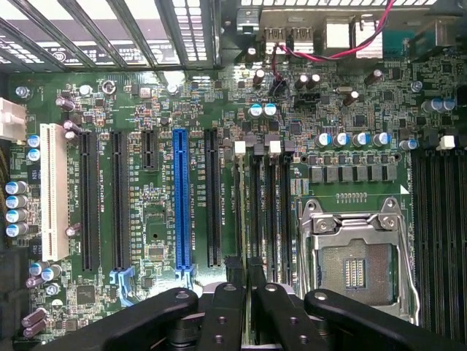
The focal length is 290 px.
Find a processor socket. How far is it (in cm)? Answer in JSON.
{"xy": [357, 263], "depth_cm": 19.5}
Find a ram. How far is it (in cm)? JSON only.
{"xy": [242, 220], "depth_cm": 19.4}
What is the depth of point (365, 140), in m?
0.194
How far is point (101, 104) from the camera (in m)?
0.193
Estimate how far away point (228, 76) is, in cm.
19.7
